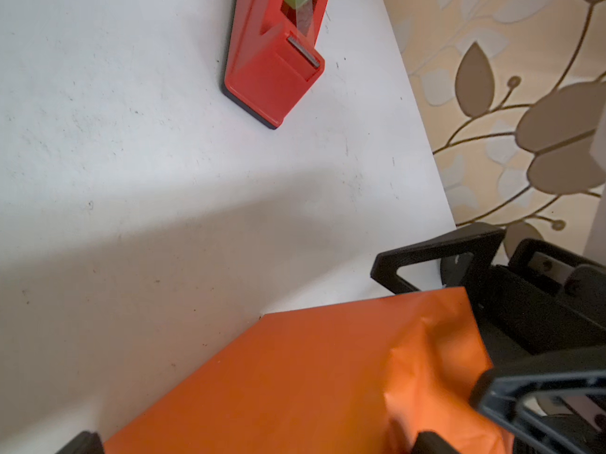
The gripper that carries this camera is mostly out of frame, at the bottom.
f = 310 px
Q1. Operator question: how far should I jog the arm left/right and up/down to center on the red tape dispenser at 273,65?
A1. Right: 14 mm and up: 111 mm.

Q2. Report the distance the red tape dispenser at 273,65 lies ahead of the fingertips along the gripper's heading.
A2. About 209 mm.

